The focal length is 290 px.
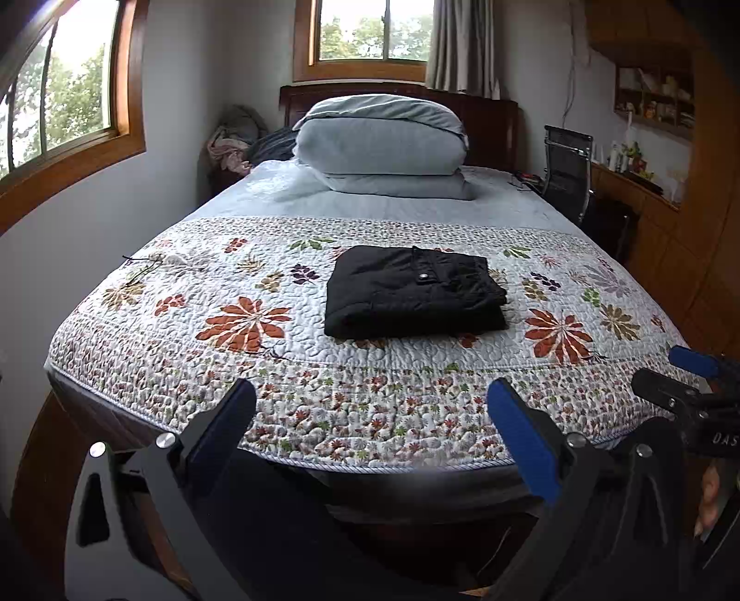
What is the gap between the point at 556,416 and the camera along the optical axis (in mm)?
342

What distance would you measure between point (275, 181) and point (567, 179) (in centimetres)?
161.9

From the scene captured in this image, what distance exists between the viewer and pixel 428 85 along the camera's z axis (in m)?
1.522

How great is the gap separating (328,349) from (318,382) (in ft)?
0.224

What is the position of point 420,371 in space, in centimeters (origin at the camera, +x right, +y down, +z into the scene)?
(7.5, 10.1, 42.1)

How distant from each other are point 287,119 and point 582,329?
220.1cm

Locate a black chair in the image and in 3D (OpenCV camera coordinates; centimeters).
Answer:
(566, 170), at (116.5, -79.9, 126.2)

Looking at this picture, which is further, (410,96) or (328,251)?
(410,96)

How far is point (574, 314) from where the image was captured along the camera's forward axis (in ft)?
1.718

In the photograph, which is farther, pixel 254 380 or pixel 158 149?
pixel 158 149

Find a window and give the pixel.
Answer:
(60,107)

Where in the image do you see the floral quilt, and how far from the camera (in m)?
(259, 296), 0.556 m

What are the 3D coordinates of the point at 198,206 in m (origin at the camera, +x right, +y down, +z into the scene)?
(-1.260, -0.713, 1.708)

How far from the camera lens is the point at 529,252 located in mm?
757

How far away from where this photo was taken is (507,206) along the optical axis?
110.9cm

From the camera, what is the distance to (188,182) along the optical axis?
5.027ft

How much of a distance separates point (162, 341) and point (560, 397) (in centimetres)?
69.3

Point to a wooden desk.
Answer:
(638, 194)

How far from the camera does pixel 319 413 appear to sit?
14.03 inches

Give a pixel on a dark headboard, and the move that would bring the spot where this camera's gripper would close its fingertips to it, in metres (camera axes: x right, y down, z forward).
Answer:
[490, 124], offset (0.881, -1.373, 1.541)

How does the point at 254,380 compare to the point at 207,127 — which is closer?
the point at 254,380

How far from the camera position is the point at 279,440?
0.327 metres
